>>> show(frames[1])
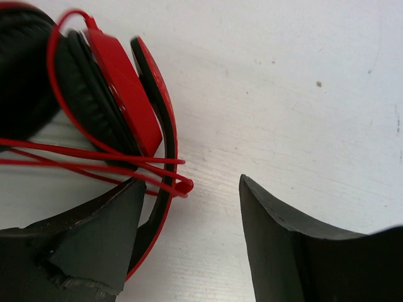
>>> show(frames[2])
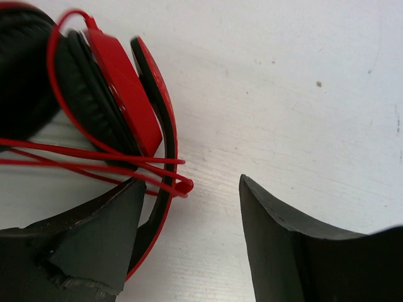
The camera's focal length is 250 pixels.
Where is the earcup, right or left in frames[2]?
Left.
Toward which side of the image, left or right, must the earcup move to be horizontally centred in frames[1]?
Right.
